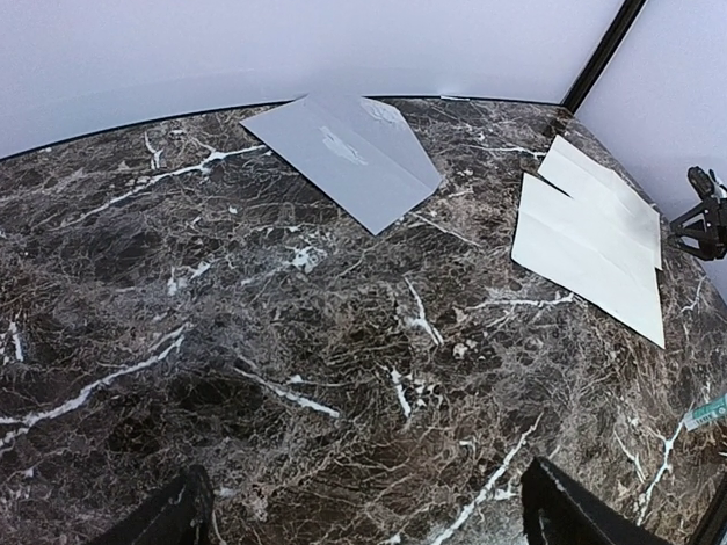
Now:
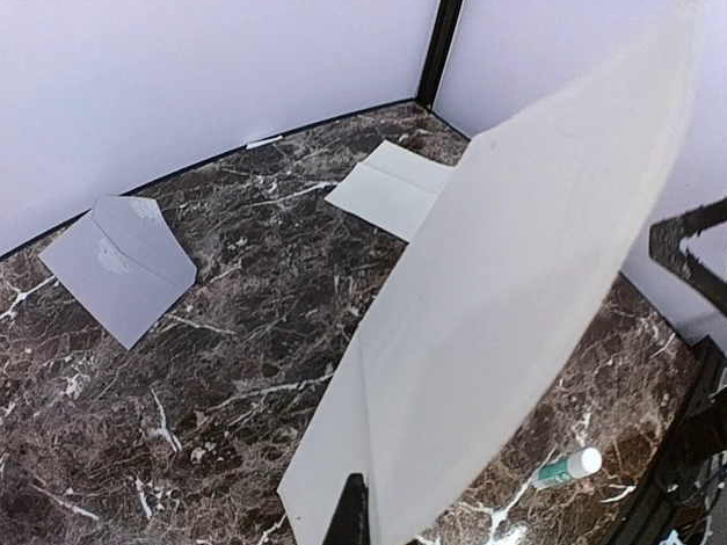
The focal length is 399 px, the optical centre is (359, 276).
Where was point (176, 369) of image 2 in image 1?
[430, 264]
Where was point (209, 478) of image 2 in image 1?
[472, 375]
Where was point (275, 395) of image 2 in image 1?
[522, 308]
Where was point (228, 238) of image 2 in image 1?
[456, 165]
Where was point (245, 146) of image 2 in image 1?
[439, 96]
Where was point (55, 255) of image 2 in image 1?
[264, 126]
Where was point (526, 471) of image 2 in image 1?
[680, 413]
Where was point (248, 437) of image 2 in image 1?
[505, 341]
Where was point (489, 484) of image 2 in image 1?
[662, 416]
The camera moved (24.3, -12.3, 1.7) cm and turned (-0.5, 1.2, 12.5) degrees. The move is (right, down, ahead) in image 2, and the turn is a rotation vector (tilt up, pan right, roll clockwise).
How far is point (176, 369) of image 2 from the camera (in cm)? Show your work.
In image 1: (430, 264)
Lens distortion: too large to triangulate
Estimated depth ≈ 36.8 cm
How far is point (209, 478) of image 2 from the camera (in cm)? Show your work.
In image 1: (472, 375)
Lens distortion: too large to triangulate
Estimated depth ≈ 31.2 cm
